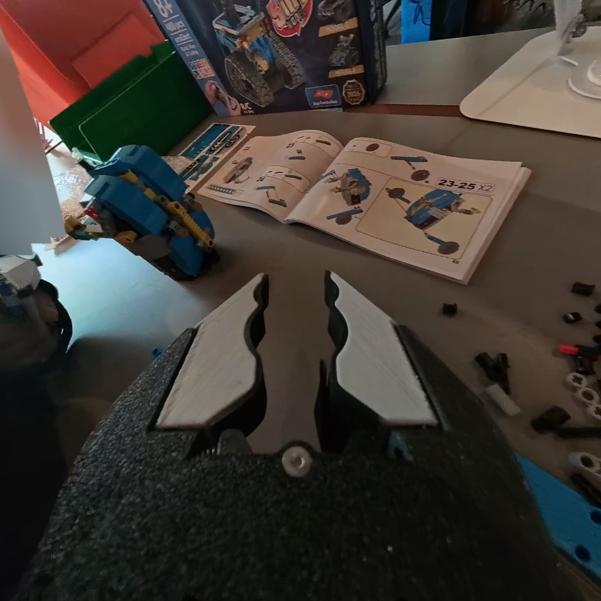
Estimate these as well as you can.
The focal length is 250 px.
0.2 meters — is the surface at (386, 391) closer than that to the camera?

yes

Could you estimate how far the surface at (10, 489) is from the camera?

The camera is 0.196 meters from the surface at (10, 489).

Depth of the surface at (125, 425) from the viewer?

It's about 0.062 meters away.

